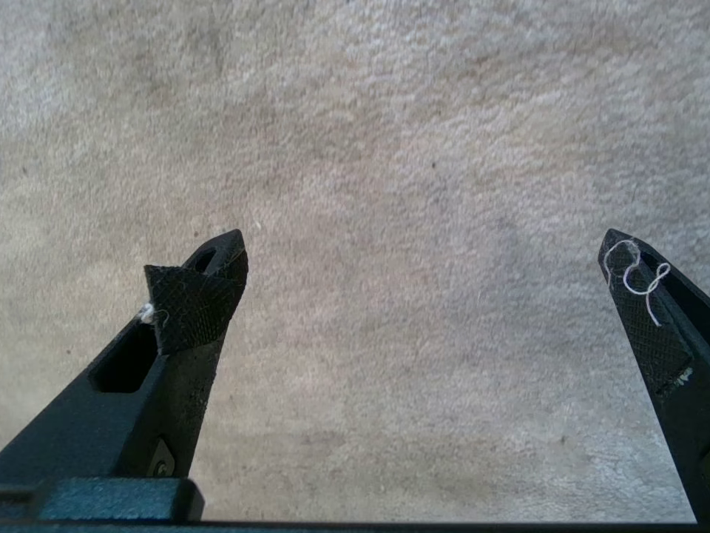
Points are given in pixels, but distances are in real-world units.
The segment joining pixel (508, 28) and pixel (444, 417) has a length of 23.9 cm.
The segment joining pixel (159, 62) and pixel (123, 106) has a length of 4.1 cm.
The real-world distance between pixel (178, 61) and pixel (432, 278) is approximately 19.0 cm.
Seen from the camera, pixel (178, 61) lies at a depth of 27.8 cm.
